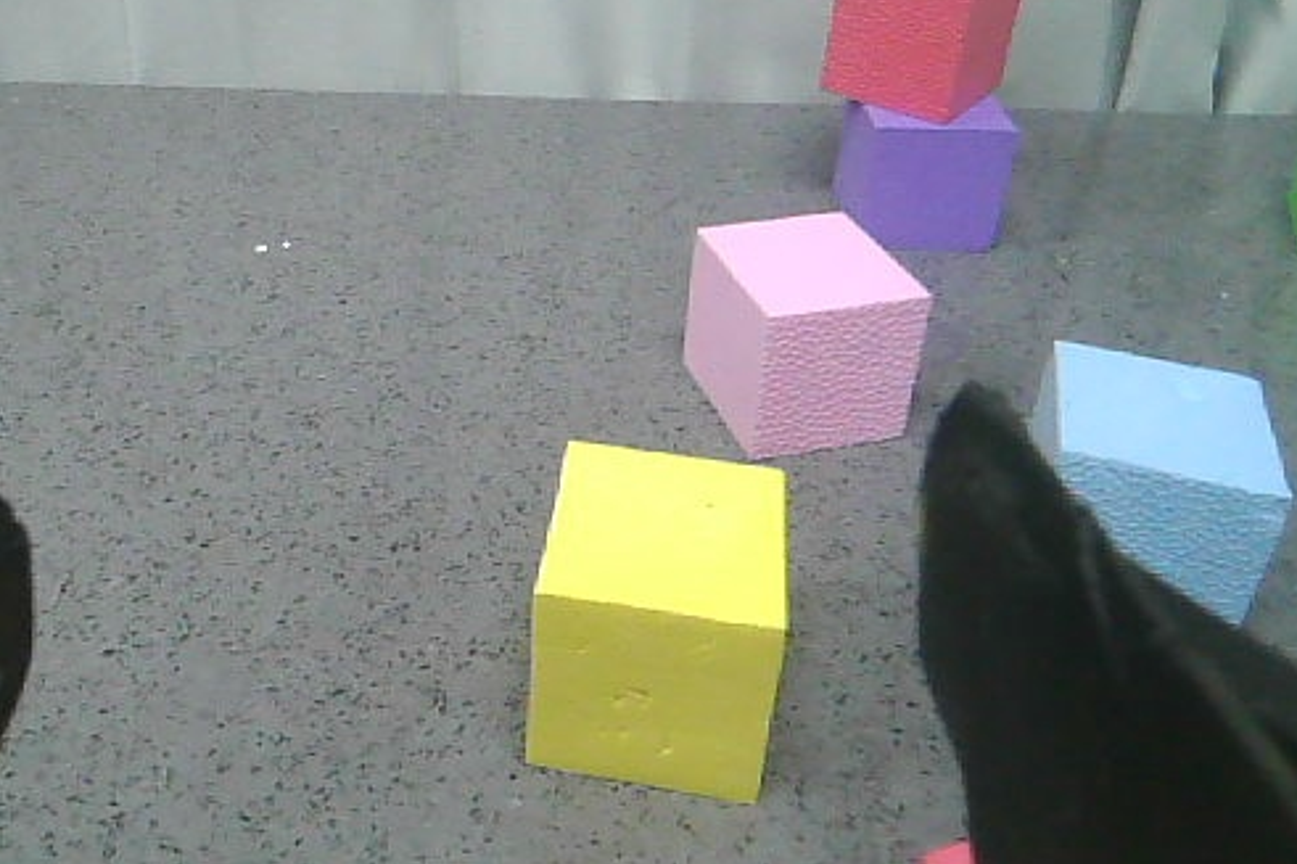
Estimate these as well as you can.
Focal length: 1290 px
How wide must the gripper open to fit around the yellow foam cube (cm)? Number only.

6.0

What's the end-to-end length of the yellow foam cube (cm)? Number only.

8.4

